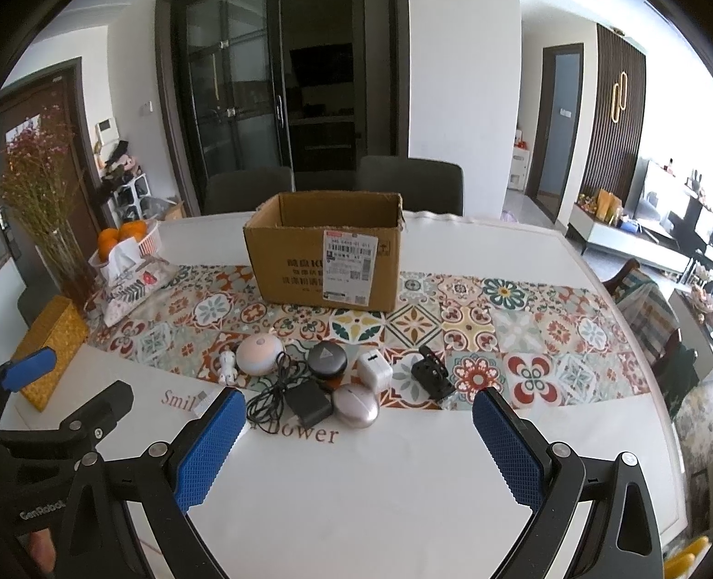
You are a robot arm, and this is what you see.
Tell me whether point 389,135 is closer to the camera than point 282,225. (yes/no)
No
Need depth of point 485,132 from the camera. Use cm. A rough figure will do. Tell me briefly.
Somewhere near 125 cm.
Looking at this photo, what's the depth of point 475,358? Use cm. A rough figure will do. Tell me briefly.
Close to 38 cm.
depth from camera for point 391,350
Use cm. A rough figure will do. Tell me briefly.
Roughly 40 cm.
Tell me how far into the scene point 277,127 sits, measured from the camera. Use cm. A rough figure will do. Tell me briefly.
About 146 cm from the camera.
